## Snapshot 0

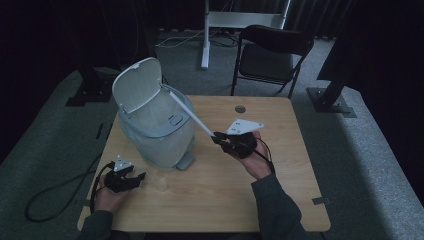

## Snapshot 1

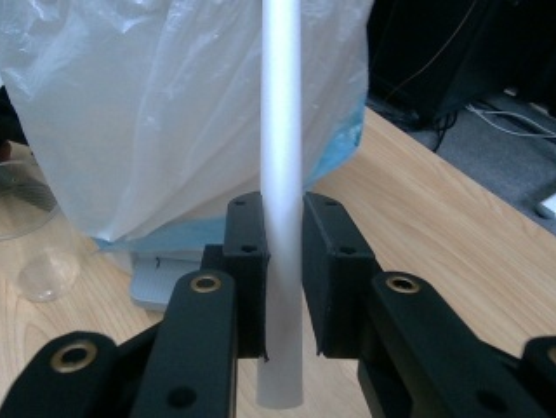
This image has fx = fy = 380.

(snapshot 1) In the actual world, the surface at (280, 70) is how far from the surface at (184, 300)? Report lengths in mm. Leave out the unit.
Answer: 69
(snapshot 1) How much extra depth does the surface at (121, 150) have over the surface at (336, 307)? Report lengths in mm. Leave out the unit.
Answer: 95
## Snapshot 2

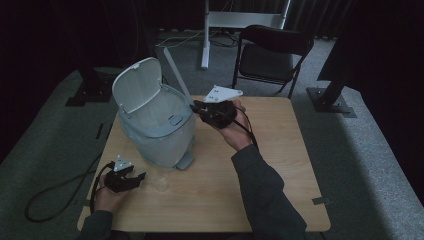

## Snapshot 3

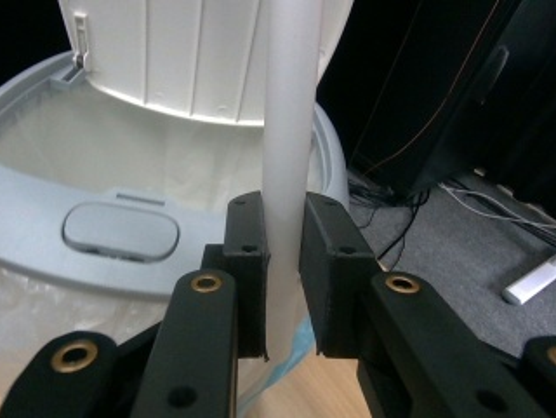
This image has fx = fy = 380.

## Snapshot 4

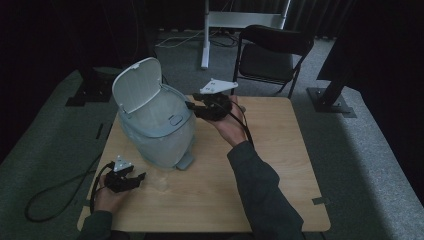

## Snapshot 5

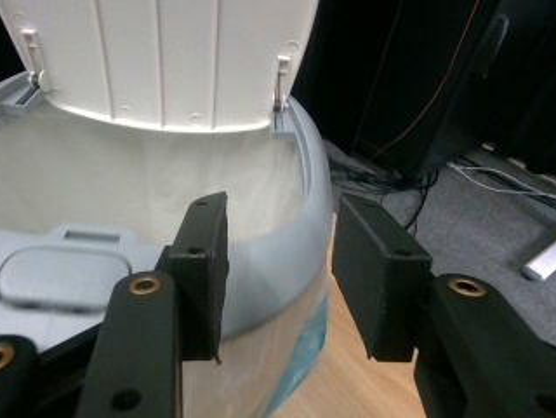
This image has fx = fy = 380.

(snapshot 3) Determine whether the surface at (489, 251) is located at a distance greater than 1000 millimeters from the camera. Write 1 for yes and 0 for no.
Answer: 1
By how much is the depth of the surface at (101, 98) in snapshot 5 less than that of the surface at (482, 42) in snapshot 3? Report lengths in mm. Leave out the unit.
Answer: 965
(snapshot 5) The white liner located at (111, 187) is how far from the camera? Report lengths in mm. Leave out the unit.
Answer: 285
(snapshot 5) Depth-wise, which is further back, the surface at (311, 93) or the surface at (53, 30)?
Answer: surface at (311, 93)
